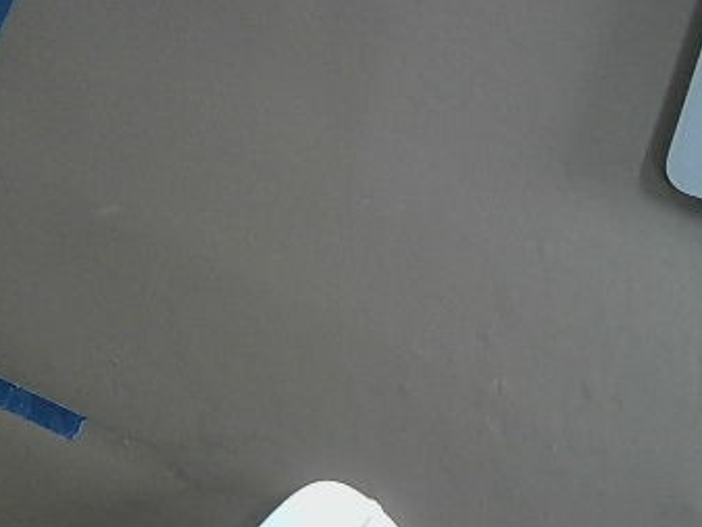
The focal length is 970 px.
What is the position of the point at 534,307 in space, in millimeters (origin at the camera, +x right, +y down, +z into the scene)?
(67, 16, 351)

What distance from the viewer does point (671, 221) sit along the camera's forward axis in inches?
13.63

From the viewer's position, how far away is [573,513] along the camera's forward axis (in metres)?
0.36

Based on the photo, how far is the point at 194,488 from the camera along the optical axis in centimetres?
36.3

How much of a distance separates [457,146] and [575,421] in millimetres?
110

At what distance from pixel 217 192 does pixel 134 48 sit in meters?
0.06

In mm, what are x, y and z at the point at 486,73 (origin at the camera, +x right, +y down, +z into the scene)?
(49, -69, 346)

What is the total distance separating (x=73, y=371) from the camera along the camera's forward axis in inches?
14.26

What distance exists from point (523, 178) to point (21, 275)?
185 millimetres

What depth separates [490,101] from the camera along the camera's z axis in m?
0.35

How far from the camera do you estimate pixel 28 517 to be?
0.37m

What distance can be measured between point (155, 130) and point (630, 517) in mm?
224

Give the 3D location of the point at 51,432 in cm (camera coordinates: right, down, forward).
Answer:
(-10.8, 6.1, 36.4)

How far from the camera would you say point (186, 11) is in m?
0.35

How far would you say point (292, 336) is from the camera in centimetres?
35.7

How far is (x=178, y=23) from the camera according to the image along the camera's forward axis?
0.35m

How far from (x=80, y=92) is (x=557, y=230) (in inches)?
7.07

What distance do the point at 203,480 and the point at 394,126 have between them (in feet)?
0.48
